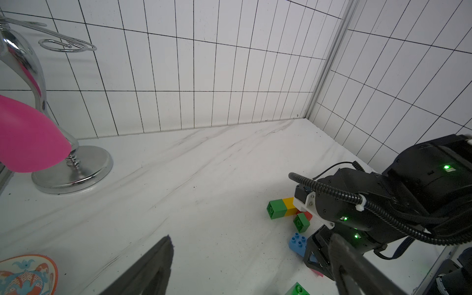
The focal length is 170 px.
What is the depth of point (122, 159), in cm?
47.0
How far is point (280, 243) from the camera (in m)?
0.384
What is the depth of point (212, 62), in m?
0.569
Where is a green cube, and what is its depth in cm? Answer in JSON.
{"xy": [302, 222], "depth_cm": 40.0}
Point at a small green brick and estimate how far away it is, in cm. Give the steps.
Location: (276, 207)
Endpoints: (267, 211), (285, 206)
Apparent size = √((285 - 267)² + (211 - 206)²) = 19 px
True size ≈ 4.8 cm
Distance from the camera = focal length · true size / apparent size = 170 · 4.8 / 19 = 42.9 cm
